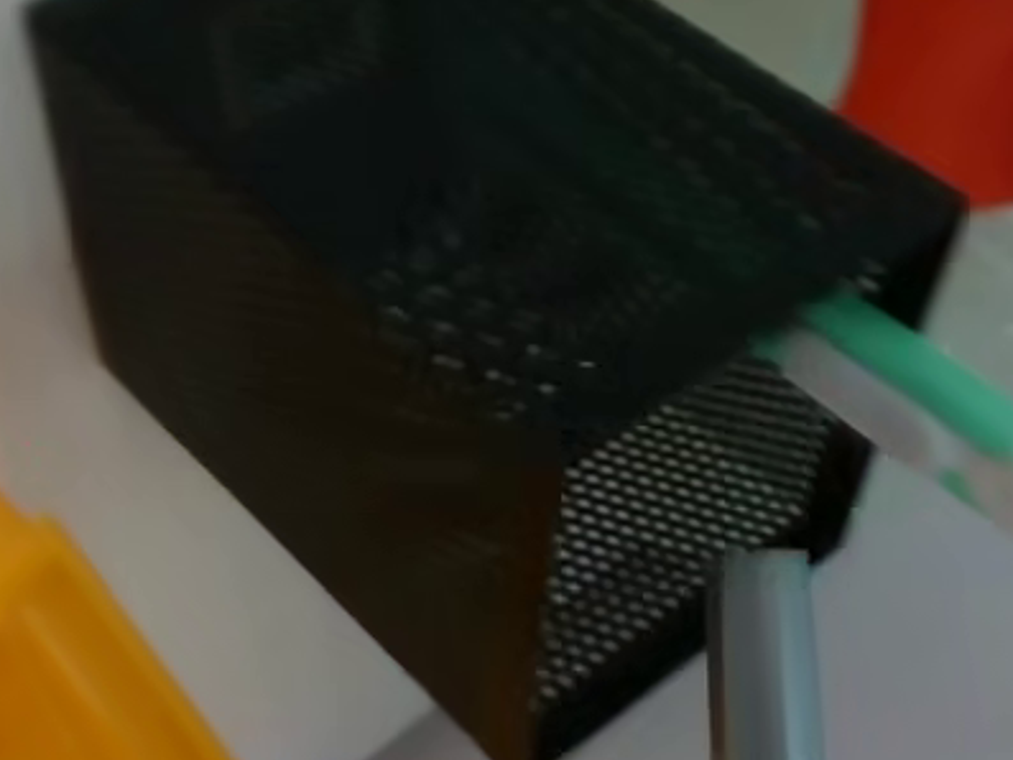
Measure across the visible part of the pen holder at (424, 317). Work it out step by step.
Physical size: about 9.8 cm
Opposite edges: (222, 483), (689, 23)
Apparent size = sqrt((689 - 222)^2 + (483 - 23)^2) = 656 px
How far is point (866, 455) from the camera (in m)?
0.232
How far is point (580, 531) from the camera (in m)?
0.248
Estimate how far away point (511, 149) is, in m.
0.200
